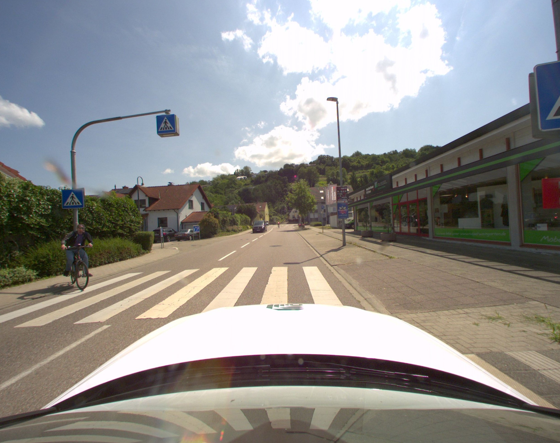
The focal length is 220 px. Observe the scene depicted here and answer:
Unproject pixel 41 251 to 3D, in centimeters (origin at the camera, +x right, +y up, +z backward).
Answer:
(-808, -100, -752)

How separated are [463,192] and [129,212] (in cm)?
1957

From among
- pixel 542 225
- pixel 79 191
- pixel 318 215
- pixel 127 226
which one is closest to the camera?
pixel 542 225

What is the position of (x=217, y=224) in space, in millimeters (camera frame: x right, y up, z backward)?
(-7752, -356, -27390)

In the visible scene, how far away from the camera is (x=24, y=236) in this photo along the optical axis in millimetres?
7719

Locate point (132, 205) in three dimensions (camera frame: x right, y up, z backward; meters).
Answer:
(-8.44, 0.90, -12.64)

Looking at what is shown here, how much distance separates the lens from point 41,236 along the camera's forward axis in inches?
322

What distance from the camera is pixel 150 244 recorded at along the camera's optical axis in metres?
13.5

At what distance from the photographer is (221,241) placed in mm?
20166

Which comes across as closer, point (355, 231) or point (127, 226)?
point (127, 226)

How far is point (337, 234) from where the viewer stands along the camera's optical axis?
64.5ft

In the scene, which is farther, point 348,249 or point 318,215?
point 318,215

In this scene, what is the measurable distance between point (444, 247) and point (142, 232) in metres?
15.7

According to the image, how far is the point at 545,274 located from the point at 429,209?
8.28 metres

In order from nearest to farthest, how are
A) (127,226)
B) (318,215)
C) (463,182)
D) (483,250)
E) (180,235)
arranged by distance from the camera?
1. (483,250)
2. (463,182)
3. (127,226)
4. (180,235)
5. (318,215)

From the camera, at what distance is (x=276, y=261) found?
847 centimetres

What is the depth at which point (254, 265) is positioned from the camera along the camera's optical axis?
7824 mm

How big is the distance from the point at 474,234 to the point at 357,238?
652 cm

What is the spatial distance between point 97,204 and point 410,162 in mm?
16501

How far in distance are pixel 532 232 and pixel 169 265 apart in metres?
12.9

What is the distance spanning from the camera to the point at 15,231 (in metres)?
7.28

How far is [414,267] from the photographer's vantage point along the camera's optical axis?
605 centimetres
